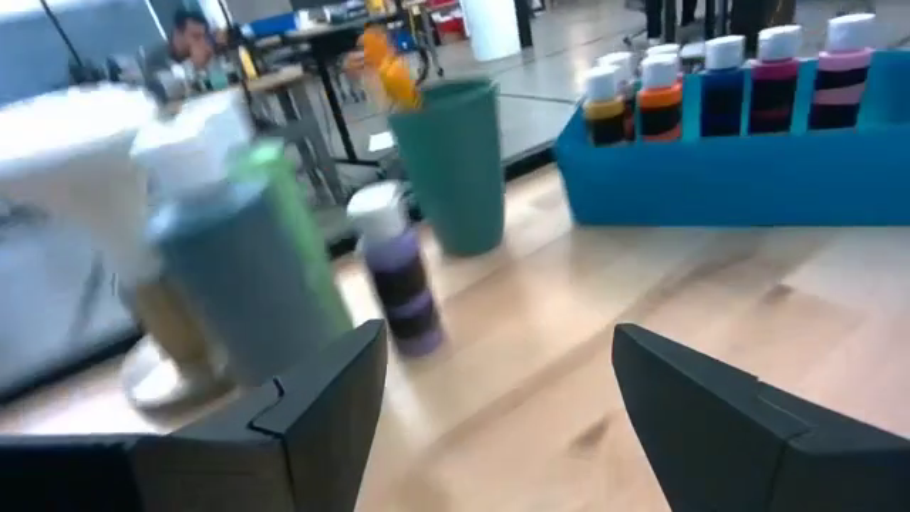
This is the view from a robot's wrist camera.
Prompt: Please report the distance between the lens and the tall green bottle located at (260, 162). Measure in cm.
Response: In this image, the depth of the tall green bottle located at (260, 162) is roughly 21.9 centimeters.

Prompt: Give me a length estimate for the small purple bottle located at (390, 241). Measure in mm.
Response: The physical length of the small purple bottle located at (390, 241) comes to roughly 105 millimeters.

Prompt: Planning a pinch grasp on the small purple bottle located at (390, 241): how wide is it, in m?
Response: In reality, the small purple bottle located at (390, 241) is 0.029 meters wide.

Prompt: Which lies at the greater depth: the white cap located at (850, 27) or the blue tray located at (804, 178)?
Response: For the white cap located at (850, 27) versus the blue tray located at (804, 178), the deeper object is the white cap.

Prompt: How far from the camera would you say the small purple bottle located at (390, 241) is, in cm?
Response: The z-distance from the camera to the small purple bottle located at (390, 241) is 24.6 centimeters.

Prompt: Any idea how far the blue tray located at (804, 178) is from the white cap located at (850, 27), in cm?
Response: The straight-line distance between the blue tray located at (804, 178) and the white cap located at (850, 27) is 15.9 centimeters.

